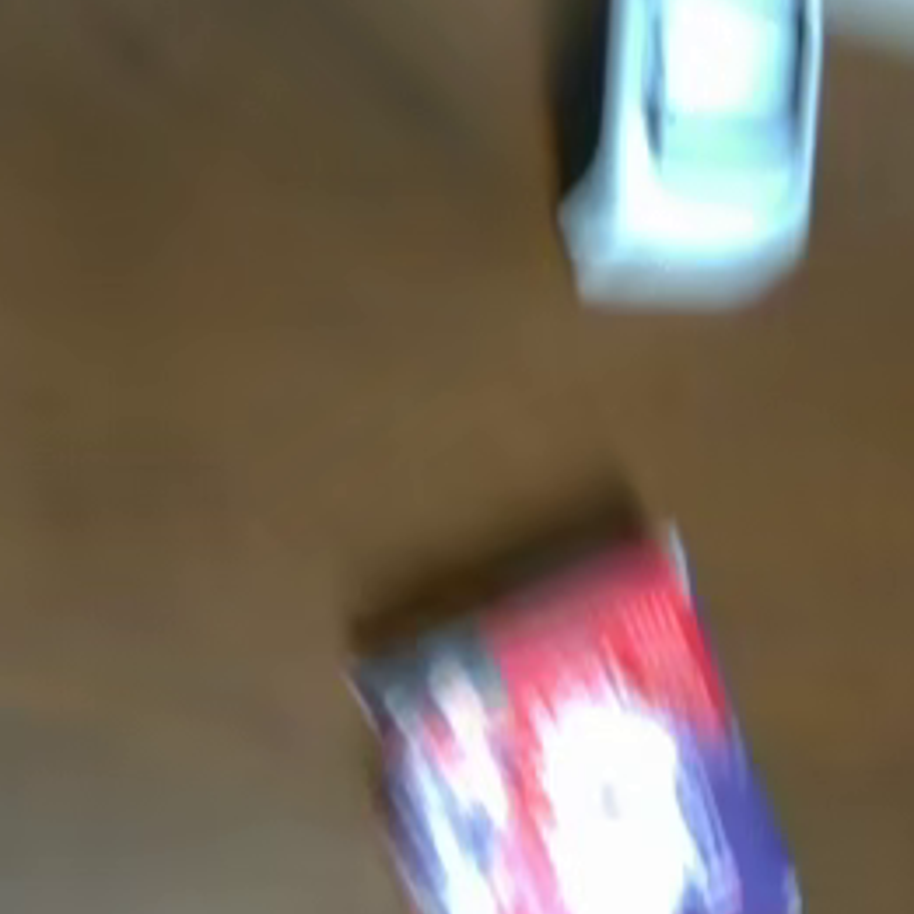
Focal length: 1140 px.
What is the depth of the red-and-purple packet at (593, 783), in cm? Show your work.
True size ≈ 12.7 cm
Edge pixels: (398, 854), (737, 732)
Size in pixels = √((737 − 398)² + (854 − 732)²) = 360 px
Depth = focal length × true size / size in pixels = 1140 × 12.7 / 360 = 40.2 cm
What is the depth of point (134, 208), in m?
0.432
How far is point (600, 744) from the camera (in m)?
0.381
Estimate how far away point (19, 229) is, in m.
0.414
